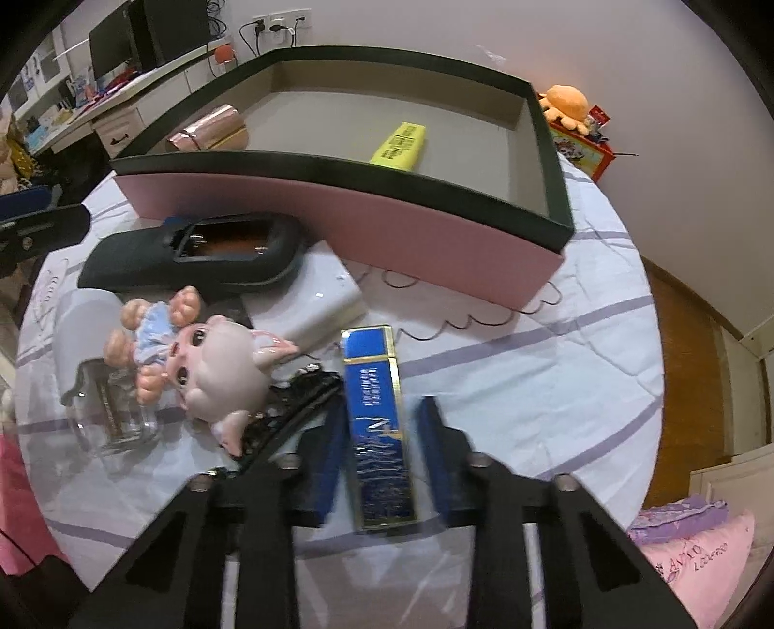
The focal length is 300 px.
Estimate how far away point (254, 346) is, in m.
0.099
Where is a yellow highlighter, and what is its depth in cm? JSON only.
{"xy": [399, 154], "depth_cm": 16.6}
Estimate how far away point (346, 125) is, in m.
0.209
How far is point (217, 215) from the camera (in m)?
0.145
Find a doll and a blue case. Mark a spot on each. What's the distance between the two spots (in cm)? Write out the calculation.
Doll: pixel (218, 363), depth ≈ 8.9 cm
Blue case: pixel (382, 499), depth ≈ 9.4 cm
Offset across the image ≈ 7.3 cm
Depth offset = 9.4 - 8.9 = 0.5 cm
Distance = √(offset across the image² + depth offset²) = √(7.3² + 0.5²) = 7.3 cm
